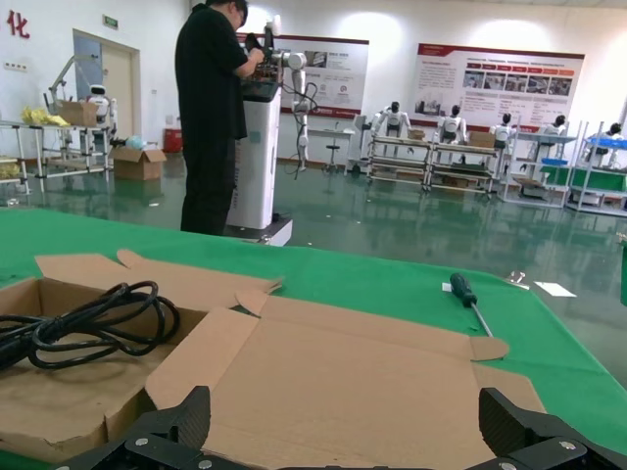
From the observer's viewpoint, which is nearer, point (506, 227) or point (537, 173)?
point (506, 227)

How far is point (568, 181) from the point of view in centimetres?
564.1

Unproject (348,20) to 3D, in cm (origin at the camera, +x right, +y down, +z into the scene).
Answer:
(54.1, -360.5, 631.7)

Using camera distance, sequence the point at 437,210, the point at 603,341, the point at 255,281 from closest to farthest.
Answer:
the point at 255,281 → the point at 603,341 → the point at 437,210

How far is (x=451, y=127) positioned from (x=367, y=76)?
1634 mm

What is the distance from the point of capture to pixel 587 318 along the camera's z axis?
8.381 ft

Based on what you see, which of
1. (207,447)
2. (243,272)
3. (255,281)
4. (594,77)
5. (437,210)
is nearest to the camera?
(207,447)

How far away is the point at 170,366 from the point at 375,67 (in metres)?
6.87

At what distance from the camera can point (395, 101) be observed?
6.38m

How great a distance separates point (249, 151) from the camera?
8.248 feet

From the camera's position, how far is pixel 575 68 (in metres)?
5.97

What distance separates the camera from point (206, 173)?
188.8 cm

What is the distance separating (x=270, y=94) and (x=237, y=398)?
7.784 ft

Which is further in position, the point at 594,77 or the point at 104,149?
the point at 594,77

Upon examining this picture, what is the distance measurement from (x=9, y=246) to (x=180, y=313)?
0.47m

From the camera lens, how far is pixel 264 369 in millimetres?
349

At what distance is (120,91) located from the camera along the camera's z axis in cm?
613.3

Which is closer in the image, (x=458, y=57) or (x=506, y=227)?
(x=506, y=227)

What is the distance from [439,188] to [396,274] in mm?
6048

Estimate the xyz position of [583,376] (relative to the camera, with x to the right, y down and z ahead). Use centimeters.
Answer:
(33.3, 17.3, 47.2)

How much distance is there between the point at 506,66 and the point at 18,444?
7309 mm

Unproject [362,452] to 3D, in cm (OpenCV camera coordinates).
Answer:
(3.5, 15.7, 27.8)

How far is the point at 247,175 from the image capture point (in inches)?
100.66
